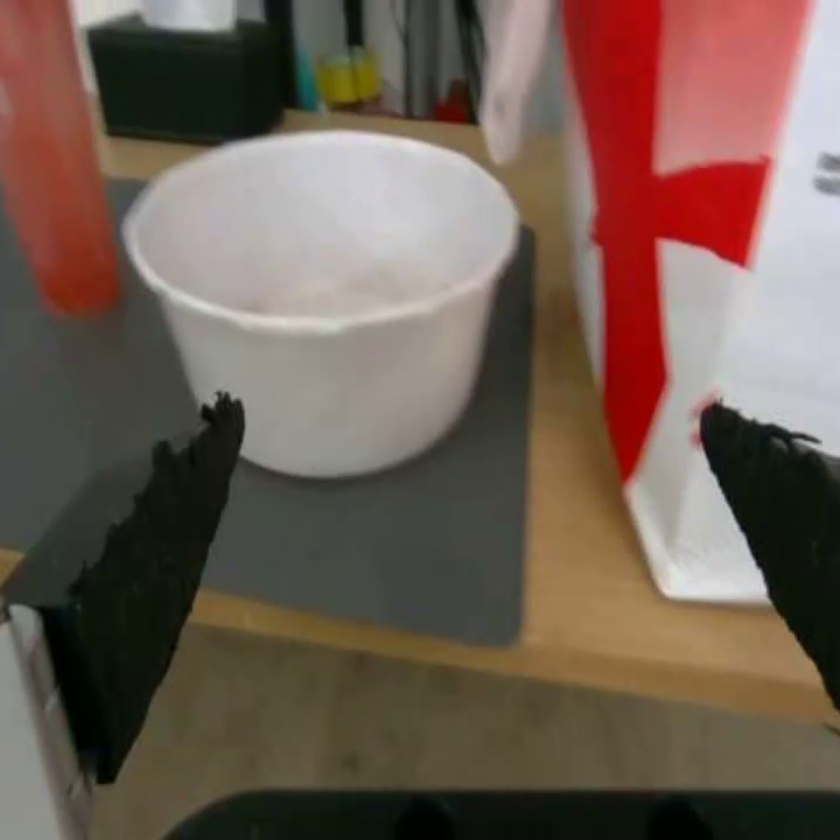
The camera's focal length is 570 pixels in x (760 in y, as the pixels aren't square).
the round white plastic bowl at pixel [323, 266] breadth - 204 millimetres
